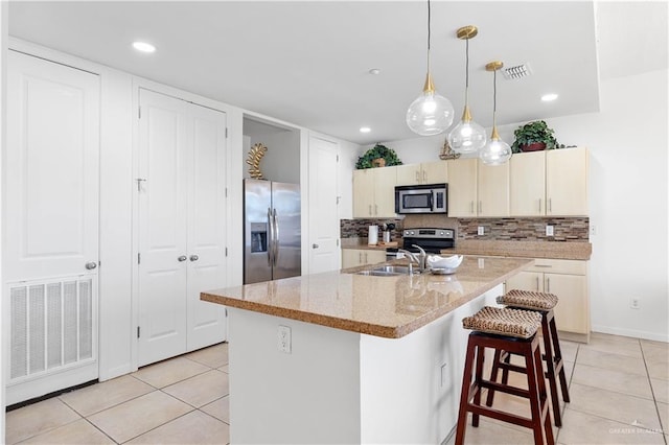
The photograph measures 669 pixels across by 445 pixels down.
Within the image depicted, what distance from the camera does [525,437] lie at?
7.15ft

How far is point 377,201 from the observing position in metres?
5.58

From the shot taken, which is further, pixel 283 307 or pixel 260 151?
pixel 260 151

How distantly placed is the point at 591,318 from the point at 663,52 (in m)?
2.70

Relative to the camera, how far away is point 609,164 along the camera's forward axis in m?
4.12

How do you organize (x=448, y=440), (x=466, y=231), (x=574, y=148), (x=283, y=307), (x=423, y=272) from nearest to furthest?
1. (x=283, y=307)
2. (x=448, y=440)
3. (x=423, y=272)
4. (x=574, y=148)
5. (x=466, y=231)

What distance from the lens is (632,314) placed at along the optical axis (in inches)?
159

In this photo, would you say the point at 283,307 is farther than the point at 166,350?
No

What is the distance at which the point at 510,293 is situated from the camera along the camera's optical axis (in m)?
2.70

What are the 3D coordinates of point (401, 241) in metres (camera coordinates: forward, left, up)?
(5.63, -0.98, -0.28)

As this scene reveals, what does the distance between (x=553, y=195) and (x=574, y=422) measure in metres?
2.51

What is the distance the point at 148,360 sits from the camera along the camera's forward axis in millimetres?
3258

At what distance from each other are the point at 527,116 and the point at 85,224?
4498 millimetres

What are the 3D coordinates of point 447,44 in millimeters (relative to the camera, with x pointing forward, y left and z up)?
(2584, -759, 1193)

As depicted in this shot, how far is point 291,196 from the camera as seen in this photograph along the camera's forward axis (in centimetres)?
458

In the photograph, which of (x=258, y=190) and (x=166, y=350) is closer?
(x=166, y=350)

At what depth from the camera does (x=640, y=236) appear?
13.0ft

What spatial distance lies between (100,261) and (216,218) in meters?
1.10

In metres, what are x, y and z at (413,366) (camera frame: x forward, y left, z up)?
(1.81, -0.37, -0.67)

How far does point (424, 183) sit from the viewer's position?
5.11 metres

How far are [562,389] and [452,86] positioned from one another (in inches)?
97.8

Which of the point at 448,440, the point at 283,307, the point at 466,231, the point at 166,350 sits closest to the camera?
the point at 283,307

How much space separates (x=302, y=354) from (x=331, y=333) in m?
0.19
